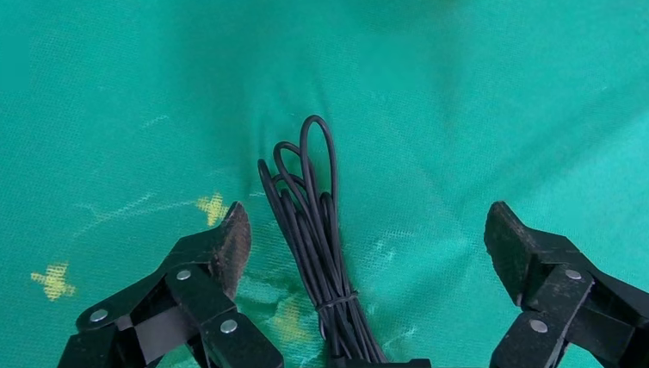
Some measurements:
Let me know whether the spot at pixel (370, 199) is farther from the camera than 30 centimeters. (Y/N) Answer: N
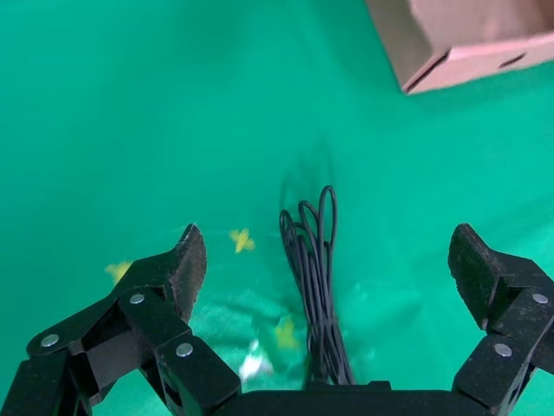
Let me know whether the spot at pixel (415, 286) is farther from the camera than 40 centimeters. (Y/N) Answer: N
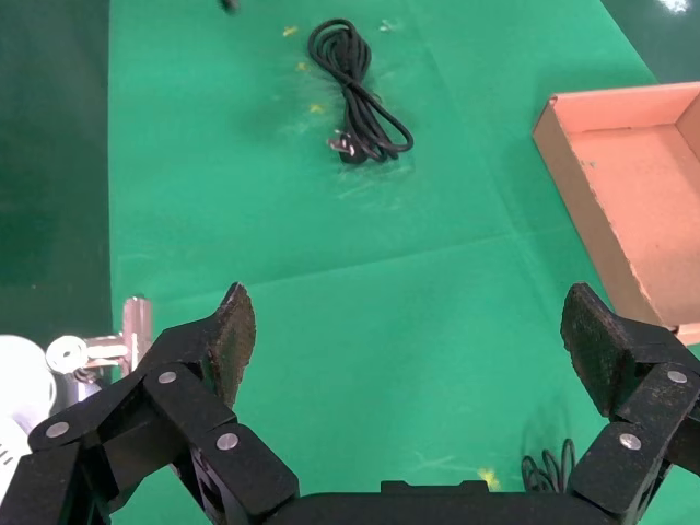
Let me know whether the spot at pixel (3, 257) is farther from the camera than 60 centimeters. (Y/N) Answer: Y
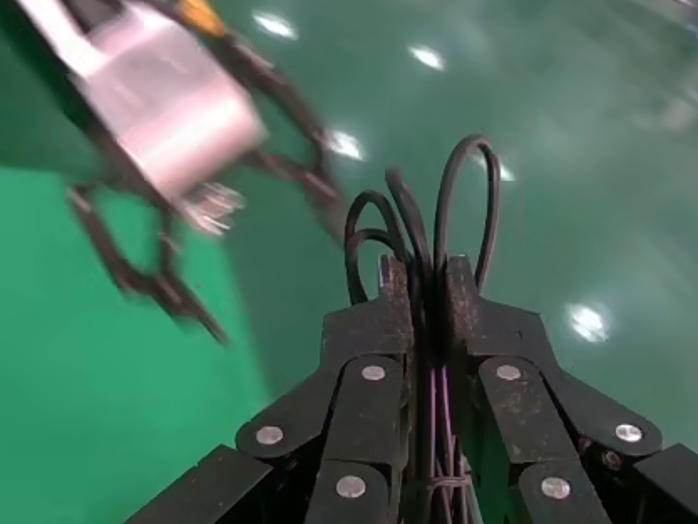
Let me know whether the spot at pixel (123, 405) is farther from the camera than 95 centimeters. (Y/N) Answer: N
